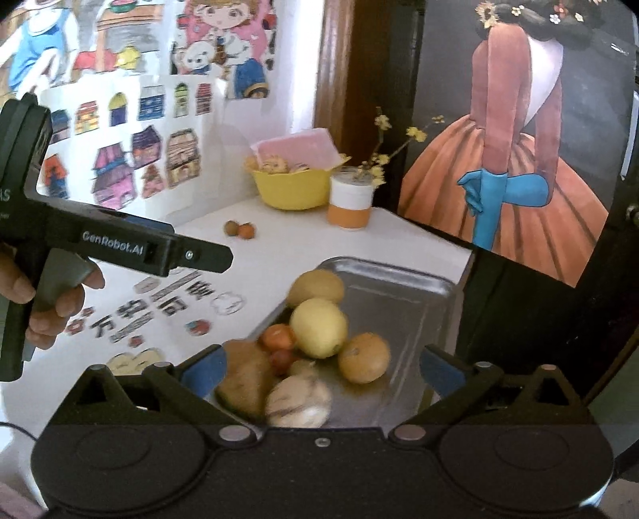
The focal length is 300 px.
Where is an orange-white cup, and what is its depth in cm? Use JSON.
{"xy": [351, 197], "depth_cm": 52.1}
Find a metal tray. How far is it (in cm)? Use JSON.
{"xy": [402, 305], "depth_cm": 37.2}
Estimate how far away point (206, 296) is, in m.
0.373
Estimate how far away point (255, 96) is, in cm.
55.3
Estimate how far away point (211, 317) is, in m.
0.341
